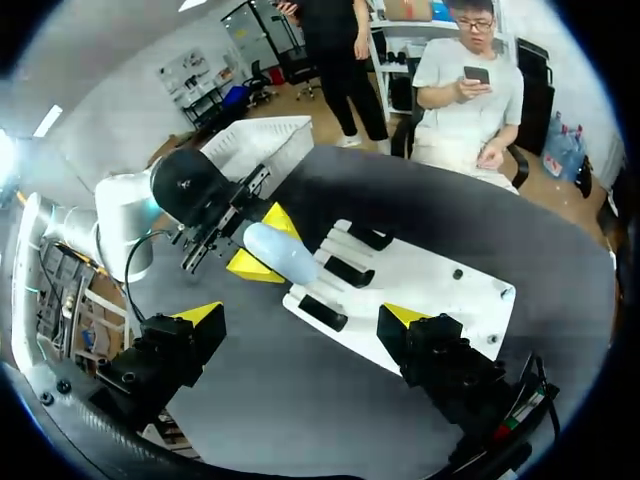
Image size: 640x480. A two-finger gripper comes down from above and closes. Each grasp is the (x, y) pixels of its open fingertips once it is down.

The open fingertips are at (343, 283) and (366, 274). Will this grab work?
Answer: No

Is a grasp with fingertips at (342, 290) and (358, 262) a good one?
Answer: Yes

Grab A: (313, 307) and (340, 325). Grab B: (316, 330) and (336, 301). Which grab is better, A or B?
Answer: B

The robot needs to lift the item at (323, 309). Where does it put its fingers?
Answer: [[317, 330], [335, 302]]

